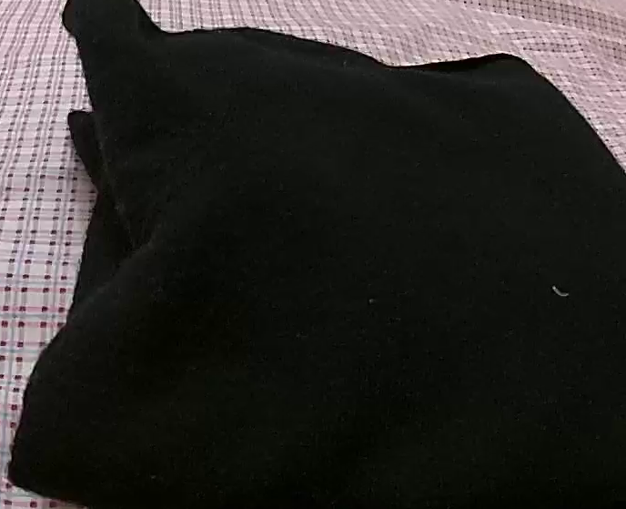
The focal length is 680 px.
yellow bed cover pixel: no yellow bed cover visible
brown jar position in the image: no brown jar in view
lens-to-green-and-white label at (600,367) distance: can't see any green-and-white label
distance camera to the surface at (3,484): 6.3 in
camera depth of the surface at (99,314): 5.6 in
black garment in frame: yes
